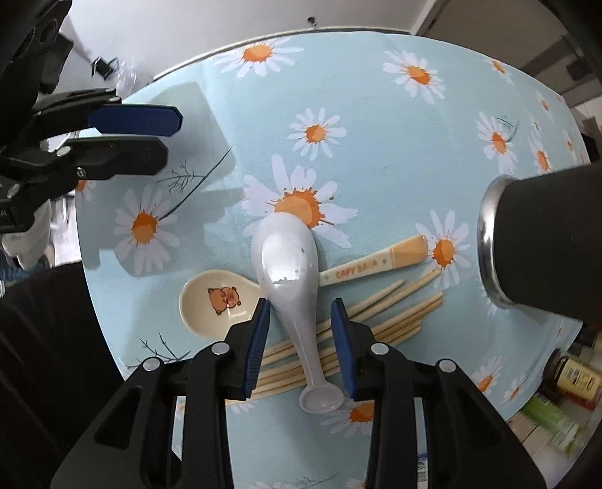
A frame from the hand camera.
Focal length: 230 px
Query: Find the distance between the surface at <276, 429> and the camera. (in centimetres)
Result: About 14 centimetres.
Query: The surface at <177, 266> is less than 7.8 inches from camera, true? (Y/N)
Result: Y.
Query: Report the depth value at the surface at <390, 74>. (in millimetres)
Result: About 134 millimetres.
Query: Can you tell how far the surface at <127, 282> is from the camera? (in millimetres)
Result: About 134 millimetres.
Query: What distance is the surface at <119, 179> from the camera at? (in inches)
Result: About 5 inches.
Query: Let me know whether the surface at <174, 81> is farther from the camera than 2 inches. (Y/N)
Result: Y.
